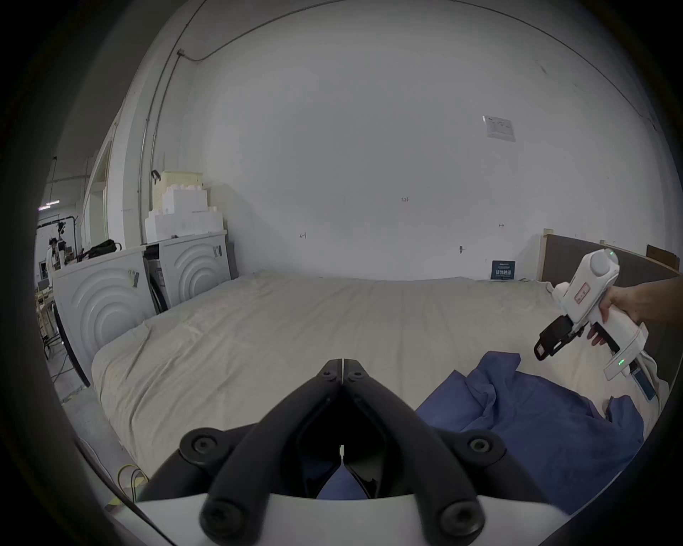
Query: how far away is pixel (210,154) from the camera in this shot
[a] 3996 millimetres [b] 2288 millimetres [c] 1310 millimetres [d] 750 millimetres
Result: c
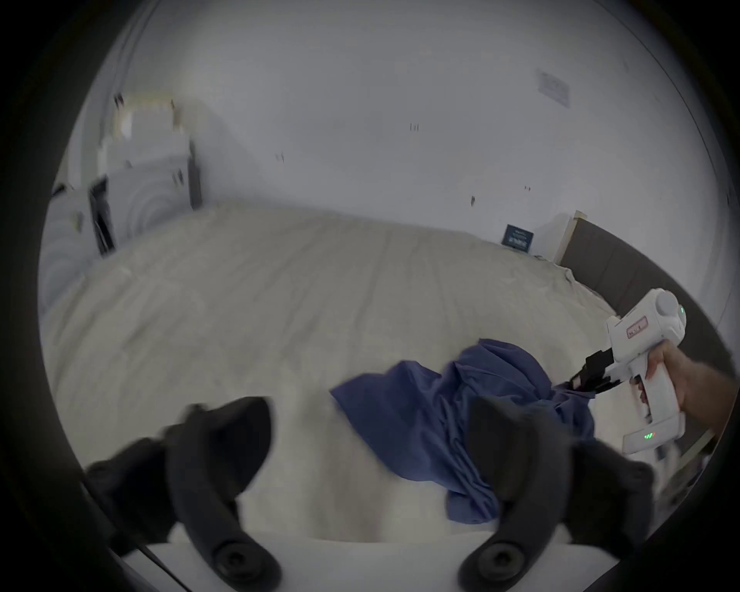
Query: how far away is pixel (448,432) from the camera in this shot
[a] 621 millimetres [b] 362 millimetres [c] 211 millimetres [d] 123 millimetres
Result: c
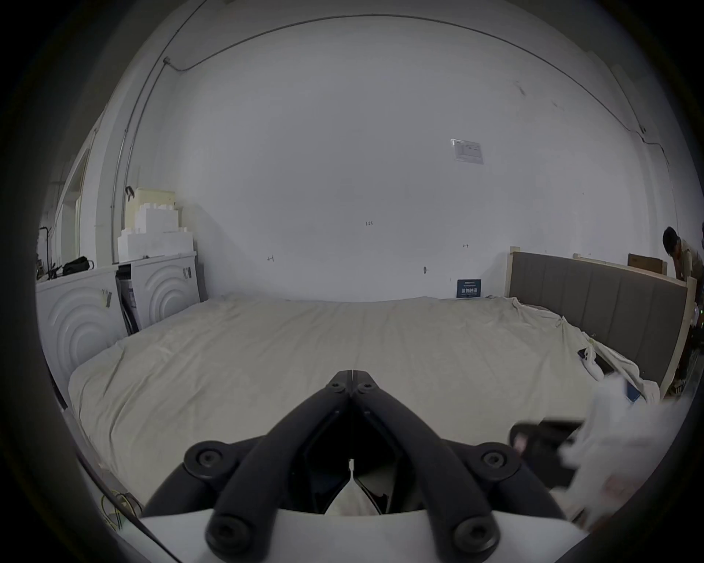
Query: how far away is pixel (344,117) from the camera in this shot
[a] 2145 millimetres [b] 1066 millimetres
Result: b
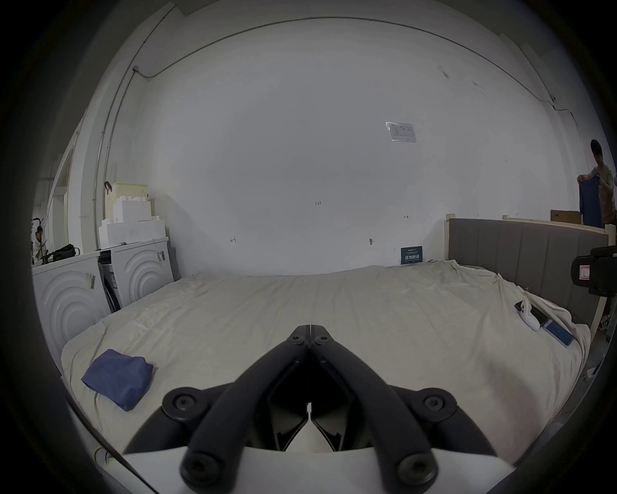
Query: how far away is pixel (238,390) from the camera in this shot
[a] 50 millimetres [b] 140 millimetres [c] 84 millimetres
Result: a
